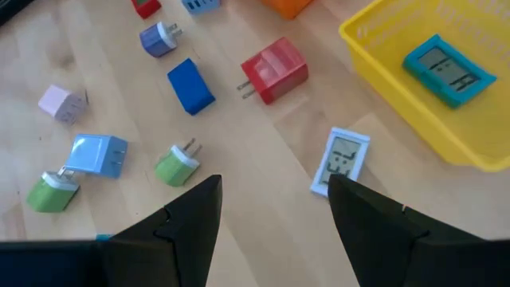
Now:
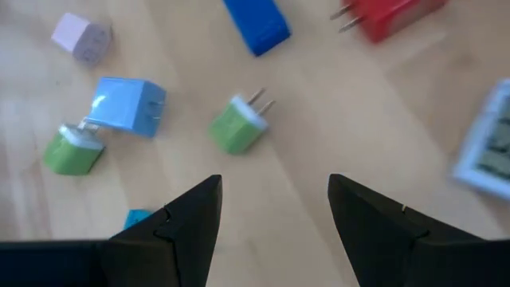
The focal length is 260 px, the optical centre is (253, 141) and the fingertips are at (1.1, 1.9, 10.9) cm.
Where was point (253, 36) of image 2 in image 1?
[188, 101]
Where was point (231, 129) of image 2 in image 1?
[172, 168]
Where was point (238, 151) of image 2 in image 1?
[179, 185]
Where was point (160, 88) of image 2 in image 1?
[123, 140]
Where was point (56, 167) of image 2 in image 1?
[37, 207]
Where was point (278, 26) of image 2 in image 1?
[205, 94]
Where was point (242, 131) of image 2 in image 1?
[180, 169]
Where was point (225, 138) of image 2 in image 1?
[169, 175]
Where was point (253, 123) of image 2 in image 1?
[188, 163]
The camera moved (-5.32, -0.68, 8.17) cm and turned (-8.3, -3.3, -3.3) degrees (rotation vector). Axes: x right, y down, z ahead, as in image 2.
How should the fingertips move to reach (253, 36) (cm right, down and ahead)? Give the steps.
In image 1: (188, 101)
Lens distortion: small
With the camera's turn undone = (188, 101) rotated by (8.3, 3.3, 3.3) degrees = (205, 59)
Disparity in x = 205 − 253 = -48 px
Pixels from centre = 205 − 253 = -48 px
Depth = (focal length × move right − pixels from centre × move ahead) ÷ disparity = (260 × (-5.32) − (-48) × 8.17) ÷ (-48) = (-1383.2 − (-392.16)) ÷ (-48) = -991.04 ÷ (-48) = 20.6 cm
Right of the camera = (x − centre x) × depth ÷ focal length = (253 − 253) × 20.6 ÷ 260 = 0.0 cm
Down from the camera = (y − centre y) × depth ÷ focal length = (36 − 141) × 20.6 ÷ 260 = -8.3 cm
From the fingertips = (right, down, depth) − fingertips = (0.0, -8.3, 20.6) − (1.1, 1.9, 10.9) = (-1.1, -10.2, 9.7) cm
Between the fingers? no
